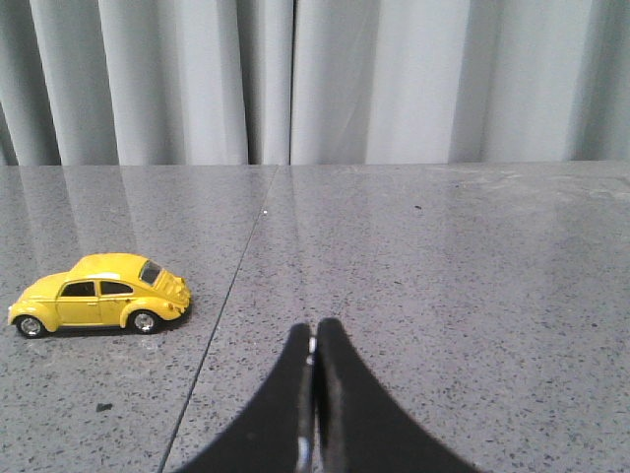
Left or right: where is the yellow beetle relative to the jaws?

left

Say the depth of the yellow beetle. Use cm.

29.9

